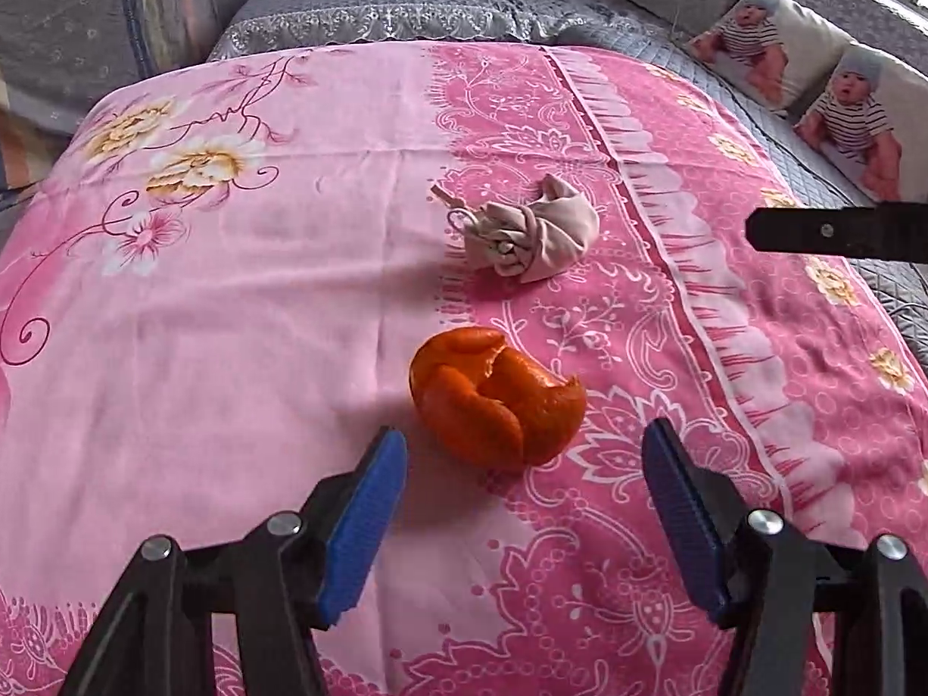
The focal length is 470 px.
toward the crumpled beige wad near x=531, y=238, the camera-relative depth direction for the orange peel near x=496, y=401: farther
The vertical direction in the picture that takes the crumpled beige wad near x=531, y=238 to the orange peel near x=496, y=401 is down.
